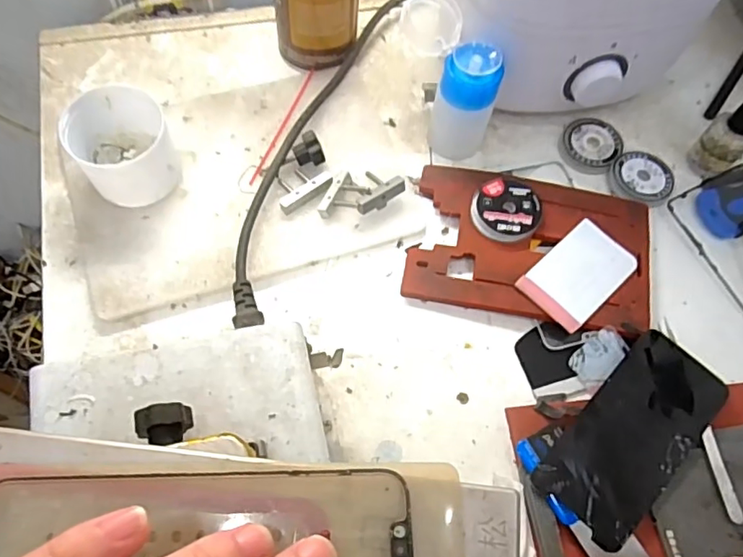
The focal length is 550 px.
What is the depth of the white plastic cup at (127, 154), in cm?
37.7
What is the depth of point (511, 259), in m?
0.380
